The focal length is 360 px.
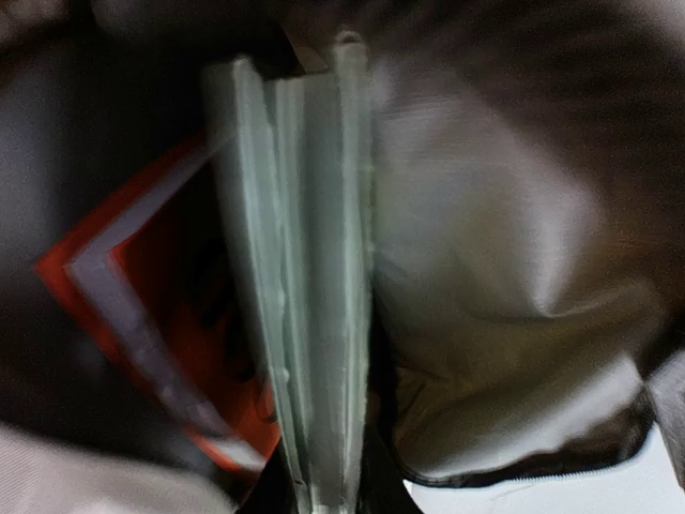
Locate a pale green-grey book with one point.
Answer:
(305,289)

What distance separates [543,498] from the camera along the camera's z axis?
0.438m

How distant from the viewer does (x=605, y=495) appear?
385 millimetres

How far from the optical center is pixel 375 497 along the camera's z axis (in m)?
0.060

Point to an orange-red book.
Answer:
(182,353)

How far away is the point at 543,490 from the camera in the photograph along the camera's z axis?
443 millimetres

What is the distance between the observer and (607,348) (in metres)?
0.092
